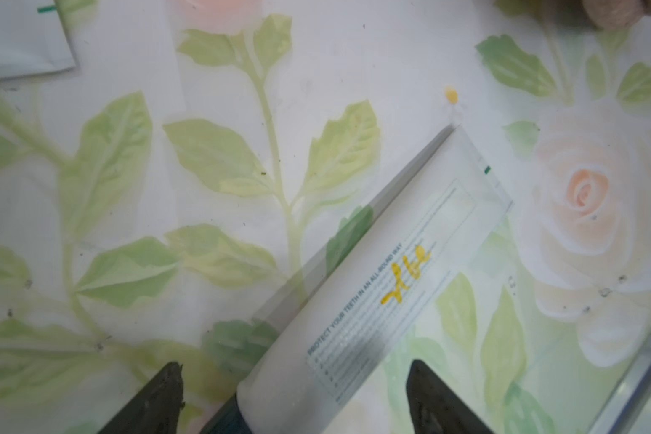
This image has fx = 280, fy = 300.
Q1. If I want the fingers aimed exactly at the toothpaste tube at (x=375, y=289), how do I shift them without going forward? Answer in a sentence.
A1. To center the toothpaste tube at (x=375, y=289) on the tool axis, the gripper moves 0.032 m right and 0.008 m up.

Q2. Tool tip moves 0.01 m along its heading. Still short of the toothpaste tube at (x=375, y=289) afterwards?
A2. yes

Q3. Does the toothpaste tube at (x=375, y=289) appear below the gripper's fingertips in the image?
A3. No.

